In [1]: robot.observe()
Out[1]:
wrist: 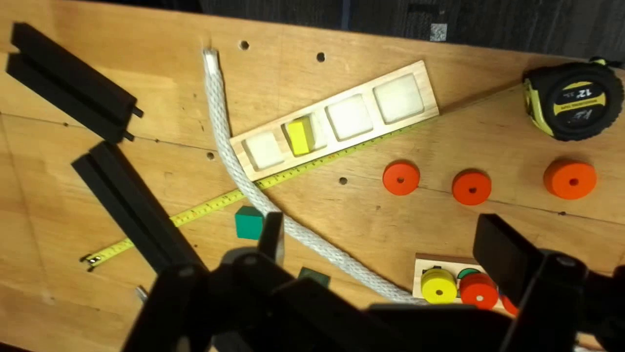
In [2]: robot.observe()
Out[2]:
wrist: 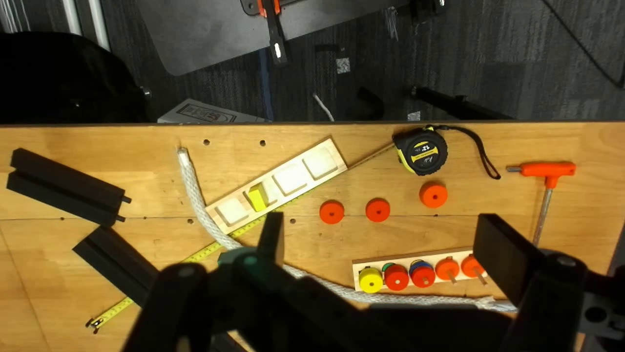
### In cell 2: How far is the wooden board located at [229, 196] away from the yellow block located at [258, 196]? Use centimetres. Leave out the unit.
4.4

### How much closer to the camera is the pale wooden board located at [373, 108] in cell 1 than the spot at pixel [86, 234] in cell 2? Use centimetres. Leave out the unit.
22.9

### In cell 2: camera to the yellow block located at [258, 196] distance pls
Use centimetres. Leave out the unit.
52.7

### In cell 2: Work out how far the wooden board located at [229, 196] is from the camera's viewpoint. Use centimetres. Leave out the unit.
53.0

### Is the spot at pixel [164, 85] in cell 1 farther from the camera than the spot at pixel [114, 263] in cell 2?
Nope

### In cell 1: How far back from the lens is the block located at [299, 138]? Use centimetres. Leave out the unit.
37.4

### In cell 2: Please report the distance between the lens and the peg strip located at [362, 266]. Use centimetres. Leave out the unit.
57.5

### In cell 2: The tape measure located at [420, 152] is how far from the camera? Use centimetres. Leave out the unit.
47.3

